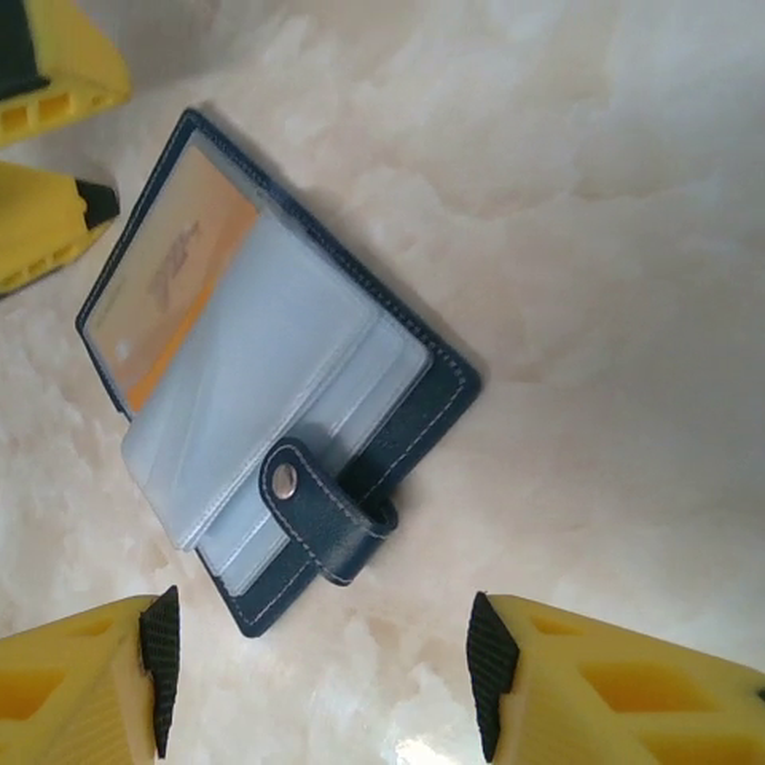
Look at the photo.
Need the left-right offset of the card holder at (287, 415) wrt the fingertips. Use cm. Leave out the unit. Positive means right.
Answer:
-0.9
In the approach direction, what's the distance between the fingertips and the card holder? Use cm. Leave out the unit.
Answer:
8.7
